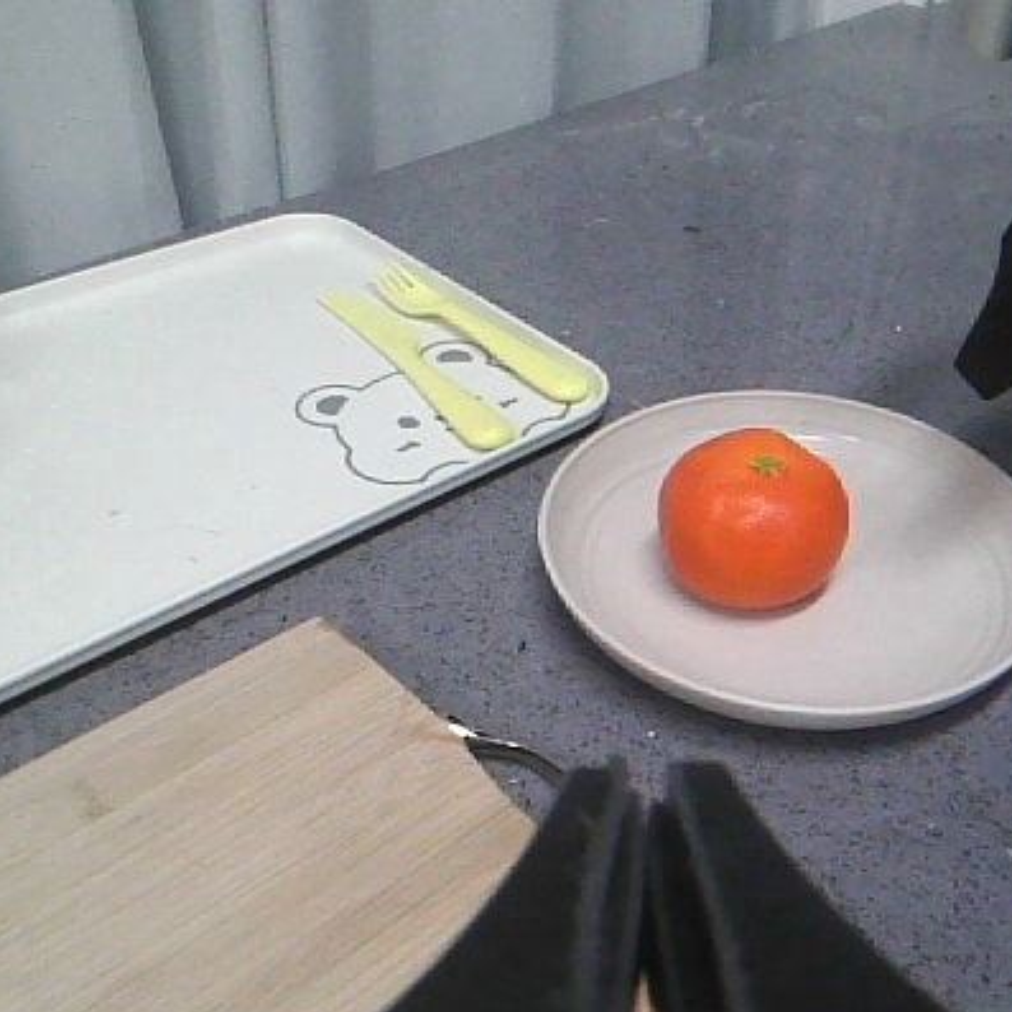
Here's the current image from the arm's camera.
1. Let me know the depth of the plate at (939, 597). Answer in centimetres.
49.0 centimetres.
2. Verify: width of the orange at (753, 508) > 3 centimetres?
Yes.
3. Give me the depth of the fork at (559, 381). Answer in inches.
23.3 inches.
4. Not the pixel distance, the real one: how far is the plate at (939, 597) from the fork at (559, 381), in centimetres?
21.1 centimetres.
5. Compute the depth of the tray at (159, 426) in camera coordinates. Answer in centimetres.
55.8 centimetres.
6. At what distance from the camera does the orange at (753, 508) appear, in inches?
17.6 inches.
